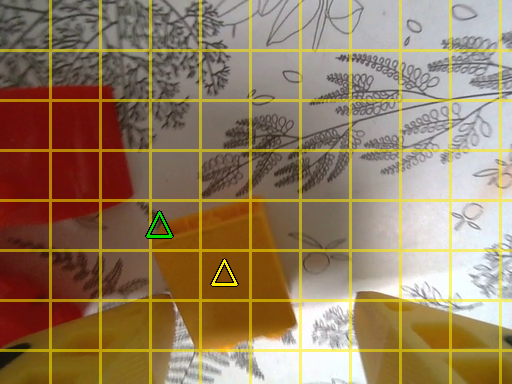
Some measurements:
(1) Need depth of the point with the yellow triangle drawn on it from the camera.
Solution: Approx. 8.5 cm.
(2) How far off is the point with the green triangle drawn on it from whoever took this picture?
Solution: Approx. 9.7 cm.
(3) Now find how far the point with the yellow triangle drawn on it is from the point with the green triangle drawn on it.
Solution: Approx. 2.7 cm.
